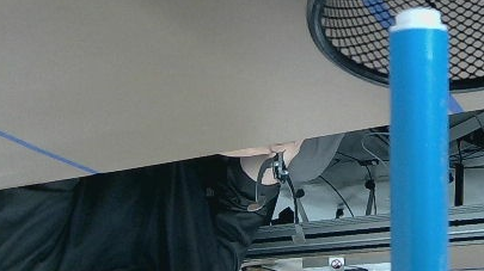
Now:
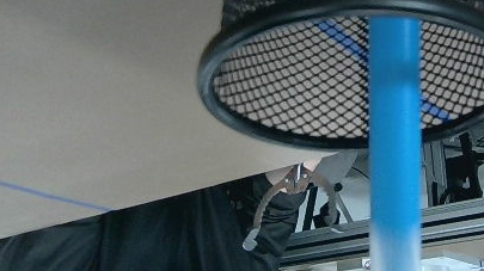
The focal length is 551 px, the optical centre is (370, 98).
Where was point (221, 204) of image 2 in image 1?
[195, 188]
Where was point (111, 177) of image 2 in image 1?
[110, 135]
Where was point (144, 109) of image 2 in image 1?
[167, 62]
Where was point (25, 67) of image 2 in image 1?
[64, 2]
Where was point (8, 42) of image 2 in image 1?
out of view
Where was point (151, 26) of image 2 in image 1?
out of view
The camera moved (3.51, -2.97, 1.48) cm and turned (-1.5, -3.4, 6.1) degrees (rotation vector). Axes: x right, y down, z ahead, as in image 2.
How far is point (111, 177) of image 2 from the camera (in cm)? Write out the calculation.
Same point in image 1: (110, 135)
Lens distortion: small
Without the rotation = (110, 135) rotated by (1.5, 3.4, -6.1) degrees = (154, 145)
Disparity in x = 154 − 111 = 43 px
Pixels from centre = 154 − 370 = -216 px
Depth = (focal length × move right − pixels from centre × move ahead) ÷ disparity = (551 × 3.51 − (-216) × 1.48) ÷ 43 = (1934.01 − (-319.68)) ÷ 43 = 2253.69 ÷ 43 = 52.4 cm
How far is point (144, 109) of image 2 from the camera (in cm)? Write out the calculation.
Same point in image 1: (167, 62)
Lens distortion: small
Without the rotation = (167, 62) rotated by (1.5, 3.4, -6.1) degrees = (200, 68)
Disparity in x = 200 − 144 = 56 px
Pixels from centre = 200 − 370 = -170 px
Depth = (focal length × move right − pixels from centre × move ahead) ÷ disparity = (551 × 3.51 − (-170) × 1.48) ÷ 56 = (1934.01 − (-251.6)) ÷ 56 = 2185.61 ÷ 56 = 39.0 cm
